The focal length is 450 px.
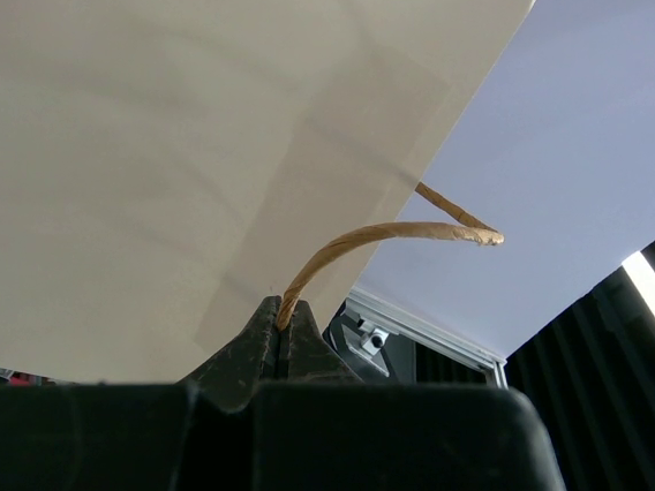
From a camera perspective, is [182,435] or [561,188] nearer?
[182,435]

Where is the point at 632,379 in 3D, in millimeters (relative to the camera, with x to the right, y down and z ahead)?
(1393, 615, 2110)

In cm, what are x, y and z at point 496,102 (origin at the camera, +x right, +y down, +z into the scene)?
(26.4, -22.5, 72.7)

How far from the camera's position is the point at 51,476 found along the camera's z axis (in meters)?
0.029

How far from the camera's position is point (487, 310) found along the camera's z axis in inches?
39.06

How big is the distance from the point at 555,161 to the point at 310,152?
2.352 feet

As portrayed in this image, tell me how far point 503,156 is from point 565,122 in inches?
4.00

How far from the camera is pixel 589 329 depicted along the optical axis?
2.420 meters

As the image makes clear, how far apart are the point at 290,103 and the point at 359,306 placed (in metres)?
0.833

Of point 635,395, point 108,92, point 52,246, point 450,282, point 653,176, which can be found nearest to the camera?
point 108,92

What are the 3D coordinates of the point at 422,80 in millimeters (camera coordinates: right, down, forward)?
(36, -62, 173)

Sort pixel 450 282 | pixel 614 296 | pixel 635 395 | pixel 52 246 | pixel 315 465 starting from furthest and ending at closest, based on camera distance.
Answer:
pixel 614 296 → pixel 635 395 → pixel 450 282 → pixel 52 246 → pixel 315 465

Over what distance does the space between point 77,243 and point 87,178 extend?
30mm

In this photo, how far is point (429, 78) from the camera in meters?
0.173

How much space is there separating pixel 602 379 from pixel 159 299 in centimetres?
252.7

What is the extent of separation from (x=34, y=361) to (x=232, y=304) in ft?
0.337

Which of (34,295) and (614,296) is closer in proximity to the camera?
(34,295)

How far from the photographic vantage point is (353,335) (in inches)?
39.77

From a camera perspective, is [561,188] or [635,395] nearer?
[561,188]

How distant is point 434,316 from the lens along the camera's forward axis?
3.336 ft

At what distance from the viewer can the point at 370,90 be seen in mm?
174

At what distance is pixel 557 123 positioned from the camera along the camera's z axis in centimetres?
73.8

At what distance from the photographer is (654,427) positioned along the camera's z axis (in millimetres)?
1913
